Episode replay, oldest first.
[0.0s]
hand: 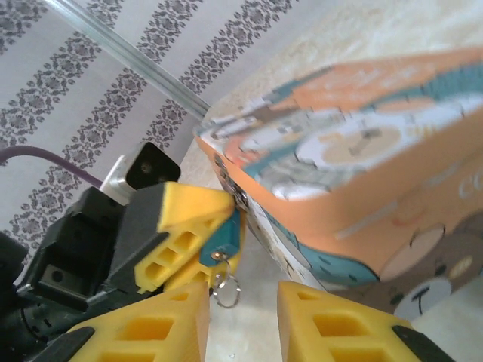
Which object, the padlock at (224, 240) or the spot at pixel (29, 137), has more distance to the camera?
Farther: the spot at pixel (29, 137)
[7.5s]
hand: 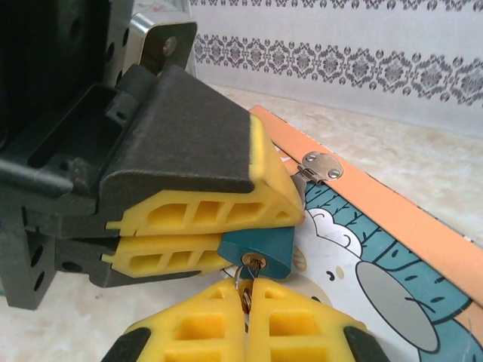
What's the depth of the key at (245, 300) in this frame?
Roughly 7.8cm.
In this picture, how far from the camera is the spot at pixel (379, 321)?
Roughly 8.9cm.
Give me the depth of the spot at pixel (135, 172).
Looks like 6.4cm.
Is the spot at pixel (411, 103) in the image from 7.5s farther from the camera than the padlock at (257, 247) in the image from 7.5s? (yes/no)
yes
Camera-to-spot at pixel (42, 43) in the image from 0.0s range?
I'd estimate 68.2cm.
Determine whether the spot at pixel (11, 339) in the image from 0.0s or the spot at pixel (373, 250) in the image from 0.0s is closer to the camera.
The nearer one is the spot at pixel (373, 250) in the image from 0.0s.
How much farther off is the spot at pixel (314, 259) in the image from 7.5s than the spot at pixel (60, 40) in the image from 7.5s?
4.3cm more distance.
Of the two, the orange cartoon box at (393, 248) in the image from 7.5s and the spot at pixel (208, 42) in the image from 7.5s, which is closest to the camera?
Going with the orange cartoon box at (393, 248) in the image from 7.5s.
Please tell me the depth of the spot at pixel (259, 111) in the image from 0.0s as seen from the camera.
The camera is 18.9cm from the spot at pixel (259, 111) in the image from 0.0s.
